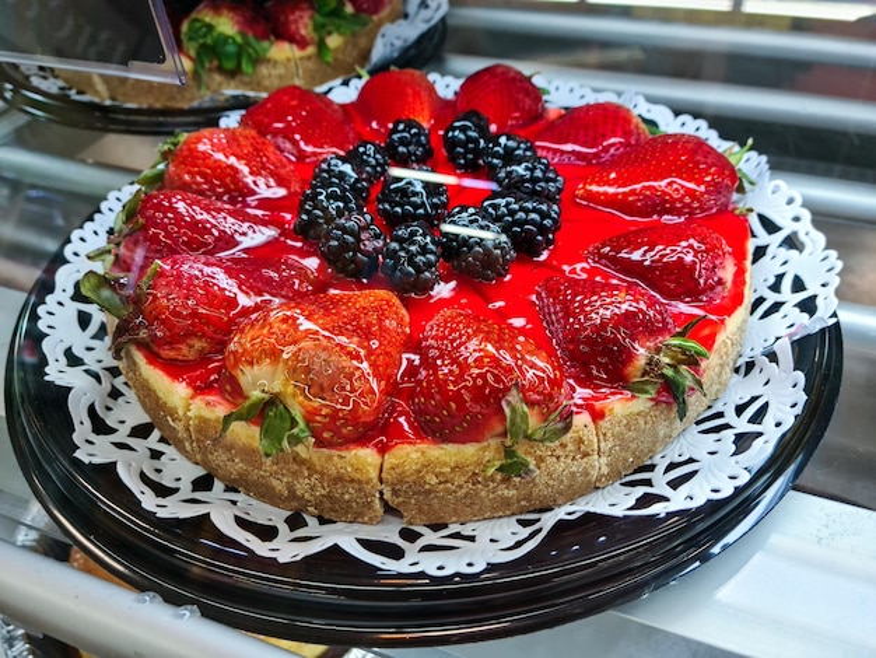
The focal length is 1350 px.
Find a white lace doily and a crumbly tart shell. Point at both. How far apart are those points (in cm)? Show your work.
White lace doily: at (480, 541), depth ≈ 44.0 cm
Crumbly tart shell: at (421, 464), depth ≈ 44.4 cm
Gap in the image plane ≈ 3.1 cm
Depth gap = 44.4 - 44.0 = 0.4 cm
Total distance = sqrt(gap in the image plane^2 + depth gap^2) = sqrt(3.1^2 + 0.4^2) = 3.1 cm
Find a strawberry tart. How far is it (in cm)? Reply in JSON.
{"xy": [428, 294], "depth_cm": 49.0}
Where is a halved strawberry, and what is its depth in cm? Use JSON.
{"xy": [198, 300], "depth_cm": 46.5}
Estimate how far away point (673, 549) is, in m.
0.42
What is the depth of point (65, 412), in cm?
48.6
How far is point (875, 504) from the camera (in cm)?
44.4
